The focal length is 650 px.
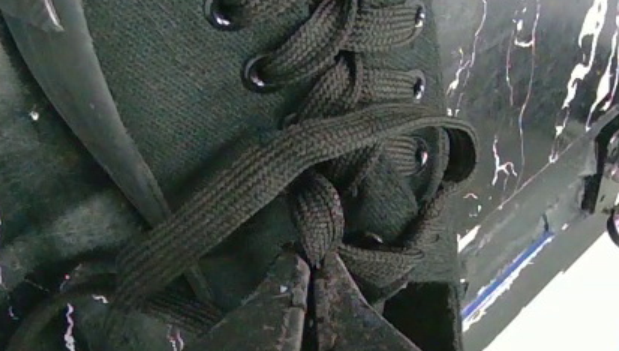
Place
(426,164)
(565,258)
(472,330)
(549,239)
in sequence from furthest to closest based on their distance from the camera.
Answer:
1. (565,258)
2. (549,239)
3. (472,330)
4. (426,164)

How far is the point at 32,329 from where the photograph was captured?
0.166 metres

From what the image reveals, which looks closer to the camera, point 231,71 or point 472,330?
point 231,71

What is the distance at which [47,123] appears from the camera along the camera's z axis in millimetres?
147

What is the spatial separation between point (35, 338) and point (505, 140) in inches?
8.88

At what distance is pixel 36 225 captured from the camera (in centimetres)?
15.6

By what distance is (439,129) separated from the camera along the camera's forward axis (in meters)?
0.147

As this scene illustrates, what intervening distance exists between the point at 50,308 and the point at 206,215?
6.6cm

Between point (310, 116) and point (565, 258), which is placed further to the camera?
point (565, 258)

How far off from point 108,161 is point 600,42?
0.289 meters

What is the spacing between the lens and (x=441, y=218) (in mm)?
155

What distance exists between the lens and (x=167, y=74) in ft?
0.409

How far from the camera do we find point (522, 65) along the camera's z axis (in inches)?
11.38

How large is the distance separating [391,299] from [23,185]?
0.092 m

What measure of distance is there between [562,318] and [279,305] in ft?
1.568

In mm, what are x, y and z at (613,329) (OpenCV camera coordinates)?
(324, 164, 680)

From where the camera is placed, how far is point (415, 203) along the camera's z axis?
151mm

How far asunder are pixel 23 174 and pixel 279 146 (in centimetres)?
6.2

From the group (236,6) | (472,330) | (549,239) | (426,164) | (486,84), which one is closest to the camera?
(236,6)

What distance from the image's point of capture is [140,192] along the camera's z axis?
0.444ft

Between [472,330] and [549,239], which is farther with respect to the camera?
[549,239]

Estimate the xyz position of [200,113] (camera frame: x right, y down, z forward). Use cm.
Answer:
(-2.2, -1.3, 13.1)

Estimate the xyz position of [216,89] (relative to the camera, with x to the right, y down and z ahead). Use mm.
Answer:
(-19, -17, 131)
